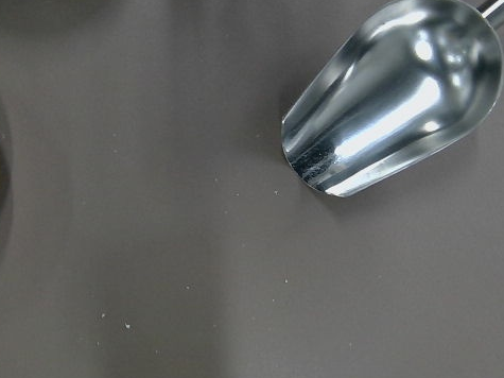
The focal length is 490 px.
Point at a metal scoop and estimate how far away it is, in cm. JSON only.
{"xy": [414, 80], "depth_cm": 31.7}
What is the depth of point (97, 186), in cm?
36.0
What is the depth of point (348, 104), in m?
0.325
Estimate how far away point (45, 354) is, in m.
0.354
